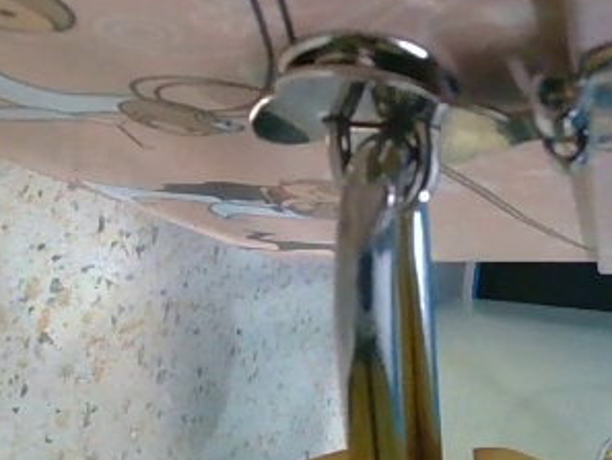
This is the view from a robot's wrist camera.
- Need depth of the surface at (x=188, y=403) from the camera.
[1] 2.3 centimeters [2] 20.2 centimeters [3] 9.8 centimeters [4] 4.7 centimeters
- [2] 20.2 centimeters
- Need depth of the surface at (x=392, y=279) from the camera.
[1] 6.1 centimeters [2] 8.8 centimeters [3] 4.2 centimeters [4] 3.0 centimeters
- [1] 6.1 centimeters
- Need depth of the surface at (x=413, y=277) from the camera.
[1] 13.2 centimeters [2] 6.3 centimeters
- [2] 6.3 centimeters
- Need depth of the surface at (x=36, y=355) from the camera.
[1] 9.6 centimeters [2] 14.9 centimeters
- [2] 14.9 centimeters
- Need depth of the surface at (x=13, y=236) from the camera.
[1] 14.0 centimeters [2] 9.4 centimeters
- [1] 14.0 centimeters
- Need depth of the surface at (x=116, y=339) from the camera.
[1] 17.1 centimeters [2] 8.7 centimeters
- [1] 17.1 centimeters
